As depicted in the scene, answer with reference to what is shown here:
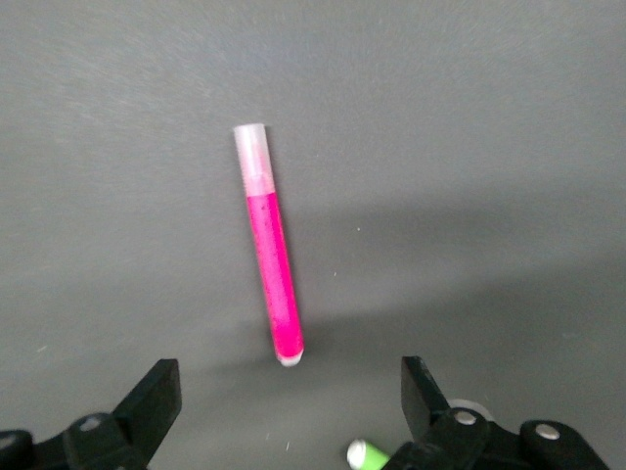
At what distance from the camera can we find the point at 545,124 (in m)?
0.203

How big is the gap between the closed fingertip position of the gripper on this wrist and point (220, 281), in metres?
0.079

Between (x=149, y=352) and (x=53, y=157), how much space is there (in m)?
0.122

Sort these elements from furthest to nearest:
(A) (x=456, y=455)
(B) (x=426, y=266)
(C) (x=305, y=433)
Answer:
(C) (x=305, y=433) > (B) (x=426, y=266) > (A) (x=456, y=455)

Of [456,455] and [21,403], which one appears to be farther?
[21,403]

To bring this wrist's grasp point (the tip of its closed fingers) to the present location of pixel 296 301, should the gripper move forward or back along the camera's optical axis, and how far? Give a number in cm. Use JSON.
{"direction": "forward", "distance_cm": 5.7}

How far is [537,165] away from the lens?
0.208 m

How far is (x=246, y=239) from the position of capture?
0.700ft

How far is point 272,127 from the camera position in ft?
0.658

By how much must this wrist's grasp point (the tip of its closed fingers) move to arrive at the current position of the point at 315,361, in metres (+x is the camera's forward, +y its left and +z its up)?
(0.065, -0.010, -0.012)

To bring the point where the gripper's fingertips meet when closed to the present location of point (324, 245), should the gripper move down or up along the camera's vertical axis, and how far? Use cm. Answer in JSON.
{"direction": "up", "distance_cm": 5.9}

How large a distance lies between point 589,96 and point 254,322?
22.2cm

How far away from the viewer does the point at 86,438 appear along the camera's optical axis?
9.9 centimetres

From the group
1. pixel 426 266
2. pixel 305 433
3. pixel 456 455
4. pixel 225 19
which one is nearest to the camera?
pixel 456 455

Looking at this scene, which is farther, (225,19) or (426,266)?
(426,266)

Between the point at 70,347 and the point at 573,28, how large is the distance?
0.329 metres

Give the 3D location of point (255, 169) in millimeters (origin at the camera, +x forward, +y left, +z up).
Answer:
(200, 32, 36)

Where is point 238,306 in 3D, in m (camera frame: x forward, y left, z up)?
(0.221, 0.045, -0.039)

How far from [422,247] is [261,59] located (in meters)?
0.133

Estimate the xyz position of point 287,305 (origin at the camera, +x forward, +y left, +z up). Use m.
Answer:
(0.212, 0.016, -0.037)

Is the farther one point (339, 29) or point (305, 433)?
point (305, 433)

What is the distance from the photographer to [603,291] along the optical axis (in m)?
0.225

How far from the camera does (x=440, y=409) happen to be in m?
0.114

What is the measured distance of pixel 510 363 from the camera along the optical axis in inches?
9.18

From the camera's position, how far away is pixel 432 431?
0.099 meters

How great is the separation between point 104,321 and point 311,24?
0.201 metres
